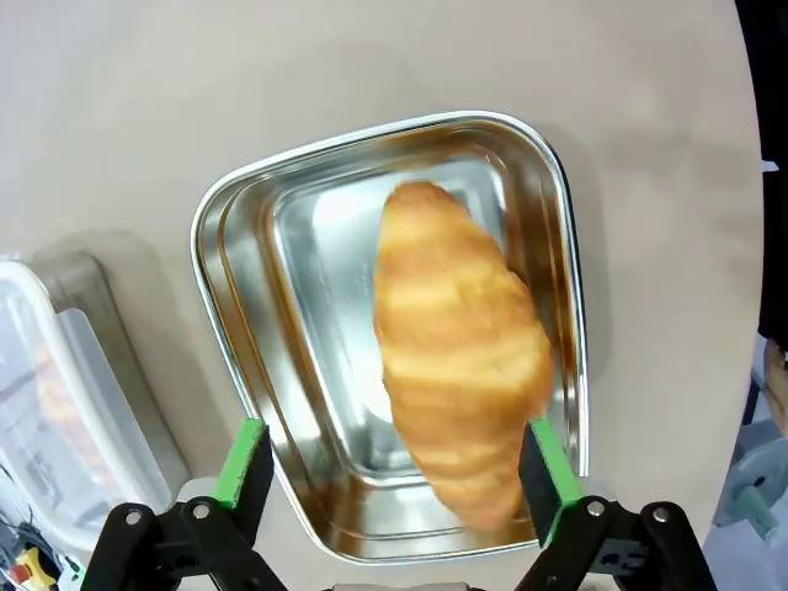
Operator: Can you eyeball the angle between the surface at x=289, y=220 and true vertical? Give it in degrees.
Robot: 67°.
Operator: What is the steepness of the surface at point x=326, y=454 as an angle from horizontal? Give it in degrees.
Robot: 77°.
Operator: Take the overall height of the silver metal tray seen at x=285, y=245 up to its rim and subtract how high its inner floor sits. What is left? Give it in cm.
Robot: 5.4cm.
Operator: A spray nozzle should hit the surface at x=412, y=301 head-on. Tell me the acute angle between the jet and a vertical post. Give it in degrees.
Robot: 20°.
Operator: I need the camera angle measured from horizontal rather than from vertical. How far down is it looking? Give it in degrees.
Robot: 70°.
